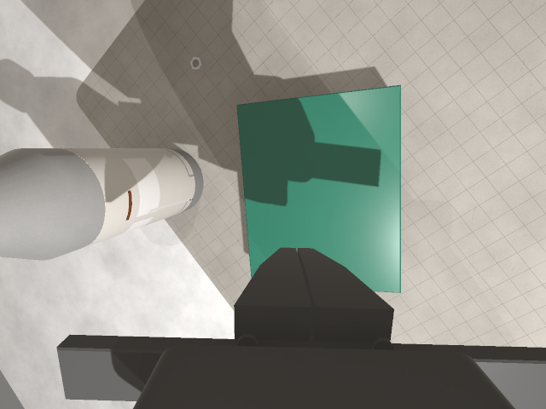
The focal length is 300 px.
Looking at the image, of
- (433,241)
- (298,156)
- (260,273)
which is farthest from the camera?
(433,241)

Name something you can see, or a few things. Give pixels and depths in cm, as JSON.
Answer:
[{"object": "bottle", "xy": [89, 195], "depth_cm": 16.2}, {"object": "box", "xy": [326, 180], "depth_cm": 20.5}, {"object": "nut", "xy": [194, 61], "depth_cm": 26.0}]

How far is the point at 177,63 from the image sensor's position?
267mm

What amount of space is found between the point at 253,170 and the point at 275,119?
1.53 inches

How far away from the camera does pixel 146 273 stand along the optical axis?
0.32m

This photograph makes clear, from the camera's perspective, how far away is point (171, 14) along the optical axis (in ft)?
0.85

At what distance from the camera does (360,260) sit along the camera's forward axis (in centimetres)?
20.9

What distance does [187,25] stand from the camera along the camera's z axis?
10.17 inches

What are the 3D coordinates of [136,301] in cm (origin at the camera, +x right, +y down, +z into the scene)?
(-14.9, 10.5, 32.9)

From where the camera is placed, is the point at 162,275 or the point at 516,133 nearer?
the point at 516,133

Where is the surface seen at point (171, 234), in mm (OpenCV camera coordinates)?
(-101, 30, 301)

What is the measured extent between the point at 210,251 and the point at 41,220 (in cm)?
16.0

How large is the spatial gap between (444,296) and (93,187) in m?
0.26

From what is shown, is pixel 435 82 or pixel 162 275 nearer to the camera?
pixel 435 82

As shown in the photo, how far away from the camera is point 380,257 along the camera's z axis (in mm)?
204

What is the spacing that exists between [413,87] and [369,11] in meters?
0.06

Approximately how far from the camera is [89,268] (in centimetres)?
34.0

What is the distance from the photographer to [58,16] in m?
0.29
